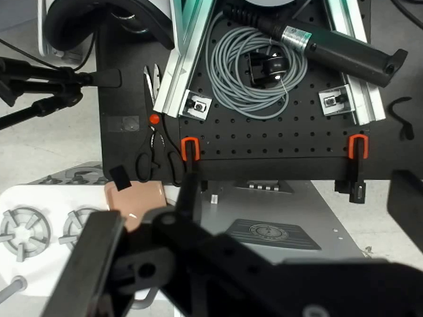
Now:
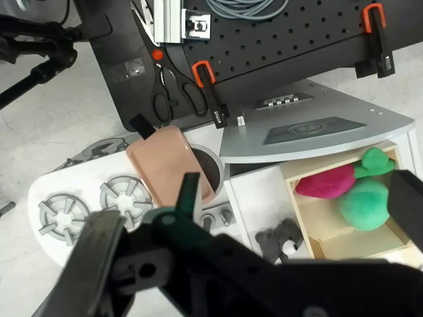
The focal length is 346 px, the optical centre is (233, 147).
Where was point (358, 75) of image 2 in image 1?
[336, 188]
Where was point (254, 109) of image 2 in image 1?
[234, 187]
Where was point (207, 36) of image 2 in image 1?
[203, 117]
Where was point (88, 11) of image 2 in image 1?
[105, 63]
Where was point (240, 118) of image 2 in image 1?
[214, 196]
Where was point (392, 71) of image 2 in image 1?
[362, 201]
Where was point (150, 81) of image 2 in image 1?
[141, 140]
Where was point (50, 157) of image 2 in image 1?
[37, 162]
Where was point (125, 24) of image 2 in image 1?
[134, 84]
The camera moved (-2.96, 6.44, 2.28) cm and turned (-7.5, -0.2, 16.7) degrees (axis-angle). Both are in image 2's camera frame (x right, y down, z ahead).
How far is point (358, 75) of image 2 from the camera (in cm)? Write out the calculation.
Match in image 1: (336, 188)
Lens distortion: small
With the camera's turn undone = (336, 188) rotated by (7.5, 0.2, -16.7) degrees = (338, 112)
Disparity in y = 112 - 75 = 37 px
Pixels from centre = 112 - 147 = -35 px
Depth = (focal length * move down - pixels from centre * move ahead) / disparity = (346 * 6.44 - (-35) * 2.28) / 37 = (2228.24 - (-79.8)) / 37 = 2308.04 / 37 = 62.4 cm
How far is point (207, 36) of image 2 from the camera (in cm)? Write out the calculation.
Match in image 1: (203, 117)
Lens distortion: small
With the camera's turn undone = (203, 117) rotated by (7.5, 0.2, -16.7) degrees = (190, 81)
Disparity in y = 81 - 36 = 45 px
Pixels from centre = 81 - 147 = -66 px
Depth = (focal length * move down - pixels from centre * move ahead) / disparity = (346 * 6.44 - (-66) * 2.28) / 45 = (2228.24 - (-150.48)) / 45 = 2378.72 / 45 = 52.9 cm
